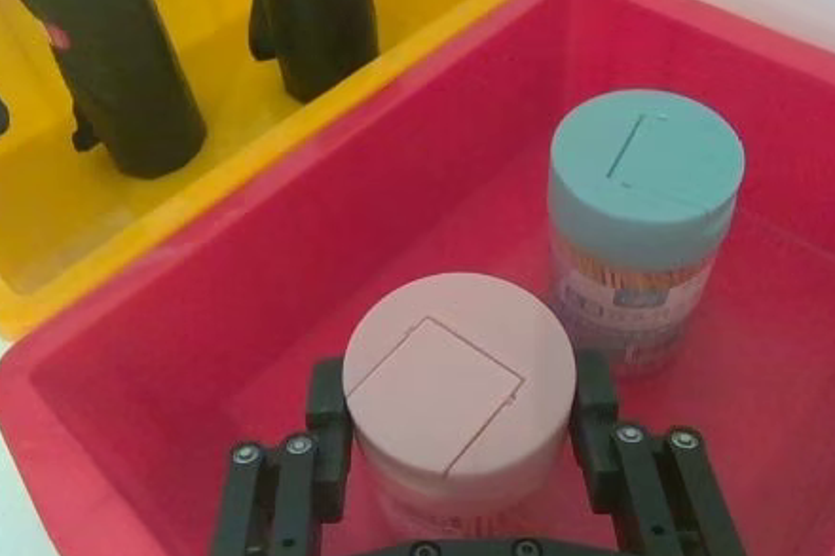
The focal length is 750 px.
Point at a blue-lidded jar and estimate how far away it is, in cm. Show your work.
Pixel: (644, 162)
Edges: (548, 205), (715, 250)
Apparent span = sqrt((715 - 548)^2 + (250 - 205)^2) = 173 px
Physical span ≈ 4.4 cm
Depth = focal length * physical span / apparent span = 750 * 4.4 / 173 = 19.1 cm
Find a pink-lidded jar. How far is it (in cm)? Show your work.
Pixel: (458, 365)
Edges: (350, 406), (570, 406)
Apparent span = 570 - 350 = 220 px
Physical span ≈ 4.6 cm
Depth = focal length * physical span / apparent span = 750 * 4.6 / 220 = 15.7 cm
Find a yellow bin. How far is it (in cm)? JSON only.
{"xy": [19, 222], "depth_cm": 30.4}
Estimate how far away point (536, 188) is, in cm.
29.2
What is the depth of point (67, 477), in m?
0.16
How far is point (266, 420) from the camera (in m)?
0.24
